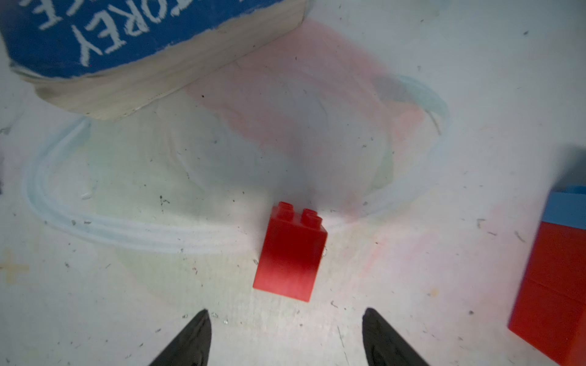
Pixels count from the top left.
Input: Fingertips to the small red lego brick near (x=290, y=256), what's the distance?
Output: 2.5 centimeters
